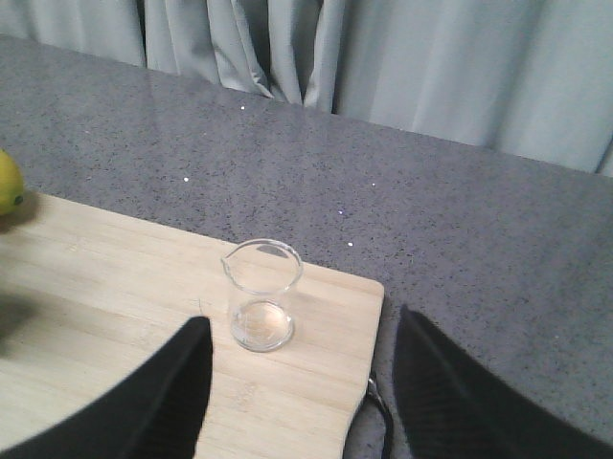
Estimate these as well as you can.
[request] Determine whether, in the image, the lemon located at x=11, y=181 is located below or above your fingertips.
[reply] above
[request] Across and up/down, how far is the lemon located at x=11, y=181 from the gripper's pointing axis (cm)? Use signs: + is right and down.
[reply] (-22.6, 3.0)
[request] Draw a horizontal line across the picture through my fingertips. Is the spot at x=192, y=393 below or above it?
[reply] below
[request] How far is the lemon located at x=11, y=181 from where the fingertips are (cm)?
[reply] 34.3
